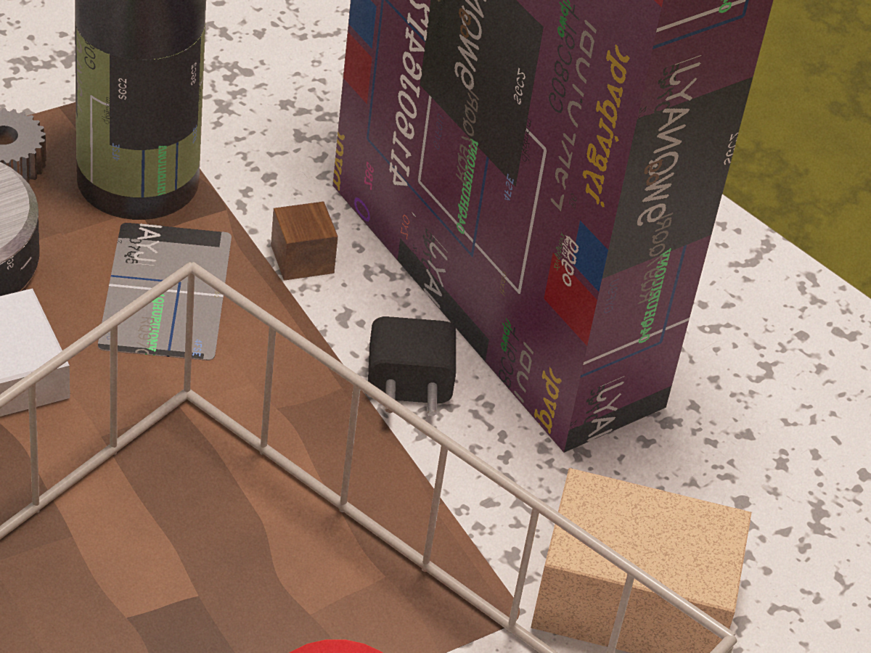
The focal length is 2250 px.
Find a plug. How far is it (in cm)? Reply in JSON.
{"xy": [413, 360], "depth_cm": 101.6}
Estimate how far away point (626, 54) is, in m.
0.871
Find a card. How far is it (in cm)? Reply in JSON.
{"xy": [167, 313], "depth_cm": 105.5}
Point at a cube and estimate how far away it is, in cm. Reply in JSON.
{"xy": [303, 240], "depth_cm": 106.5}
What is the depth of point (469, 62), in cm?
97.4
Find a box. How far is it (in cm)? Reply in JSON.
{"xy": [657, 544], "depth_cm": 93.3}
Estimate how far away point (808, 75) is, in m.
2.372
